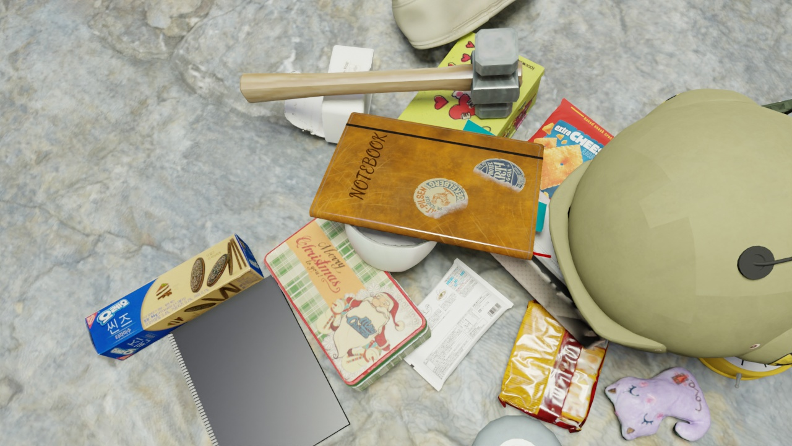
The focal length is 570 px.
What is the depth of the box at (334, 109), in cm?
75.4
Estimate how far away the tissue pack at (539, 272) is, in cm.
64.2
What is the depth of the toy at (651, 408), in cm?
60.8
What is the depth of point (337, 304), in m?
0.645
